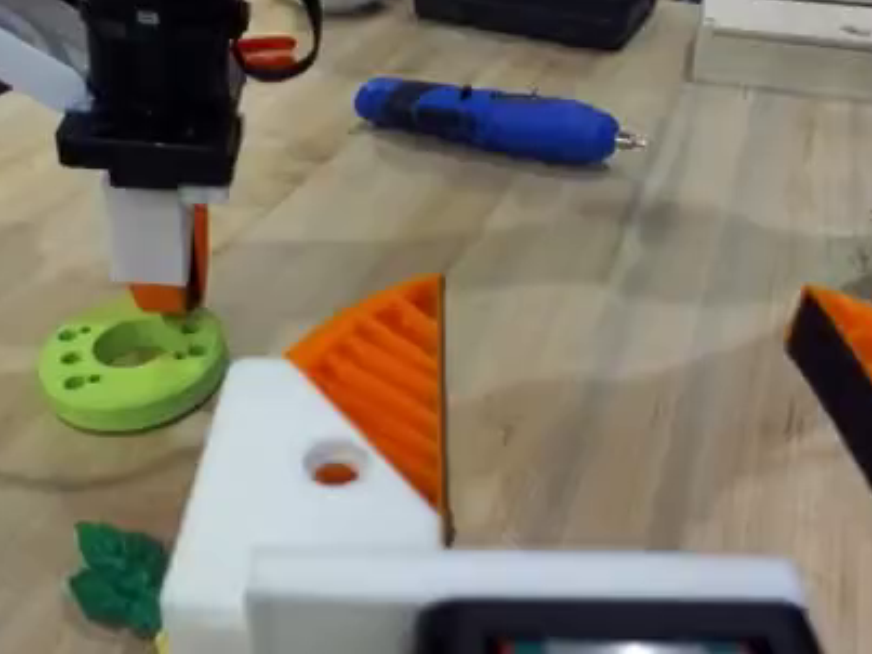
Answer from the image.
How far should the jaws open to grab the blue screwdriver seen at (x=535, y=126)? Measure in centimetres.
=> 4.3 cm
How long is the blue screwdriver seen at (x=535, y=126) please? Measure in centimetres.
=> 22.9 cm
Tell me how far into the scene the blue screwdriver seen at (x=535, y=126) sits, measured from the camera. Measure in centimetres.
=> 57.3 cm
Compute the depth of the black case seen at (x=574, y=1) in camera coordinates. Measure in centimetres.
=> 76.4 cm
